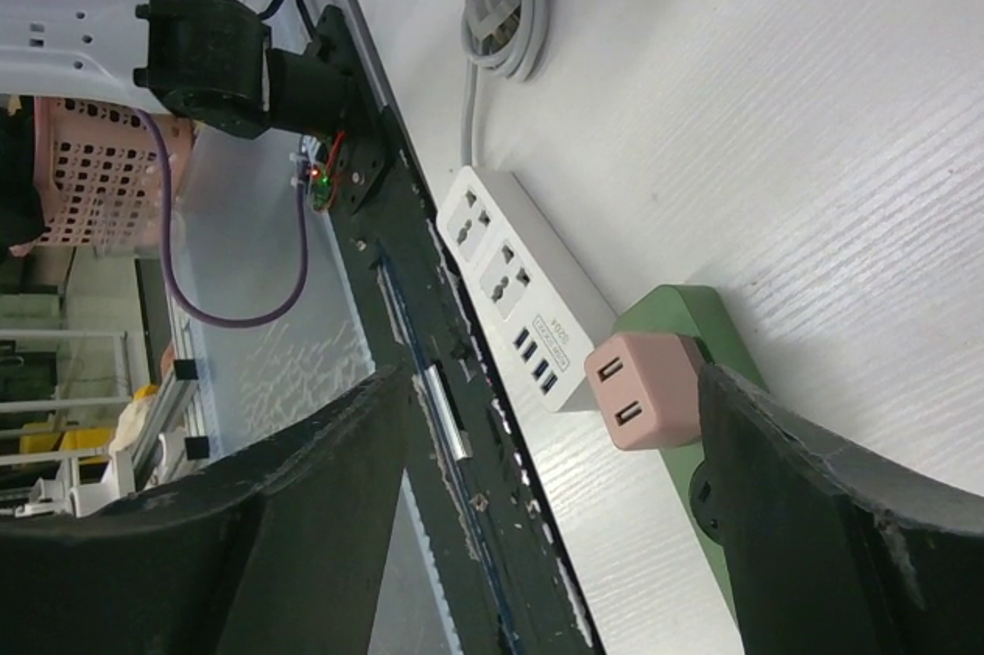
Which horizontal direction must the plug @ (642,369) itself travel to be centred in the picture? left
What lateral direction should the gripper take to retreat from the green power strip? left
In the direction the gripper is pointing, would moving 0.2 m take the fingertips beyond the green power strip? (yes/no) yes
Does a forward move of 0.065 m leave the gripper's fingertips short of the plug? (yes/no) no
